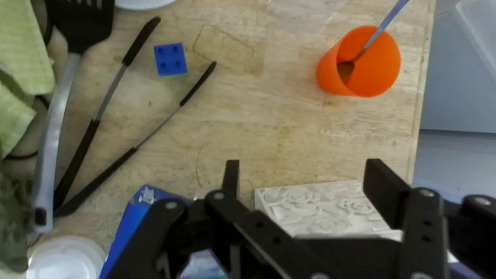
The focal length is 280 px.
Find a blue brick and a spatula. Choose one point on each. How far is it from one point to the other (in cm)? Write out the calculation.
Blue brick: at (170, 58), depth ≈ 31.5 cm
Spatula: at (57, 116), depth ≈ 32.0 cm
Offset across the image ≈ 14.3 cm
Depth offset = 32.0 − 31.5 = 0.5 cm
Distance = √(offset across the image² + depth offset²) = √(14.3² + 0.5²) = 14.3 cm
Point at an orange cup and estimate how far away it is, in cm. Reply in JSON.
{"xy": [378, 73], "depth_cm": 33.6}
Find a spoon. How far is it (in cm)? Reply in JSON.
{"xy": [381, 29], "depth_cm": 29.5}
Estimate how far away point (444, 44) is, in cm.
55.2
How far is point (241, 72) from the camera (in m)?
0.367
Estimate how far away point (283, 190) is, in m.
0.371
